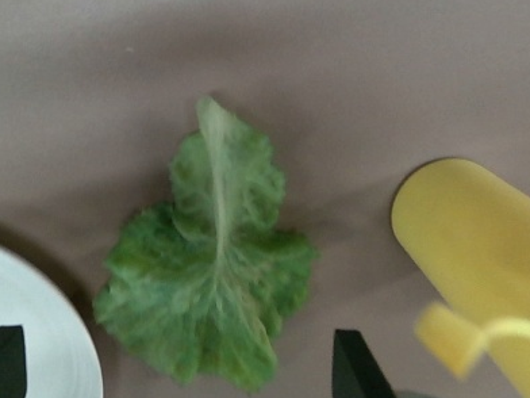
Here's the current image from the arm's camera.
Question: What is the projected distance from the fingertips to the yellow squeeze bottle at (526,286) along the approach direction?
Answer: 24 millimeters

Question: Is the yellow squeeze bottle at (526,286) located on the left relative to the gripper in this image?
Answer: No

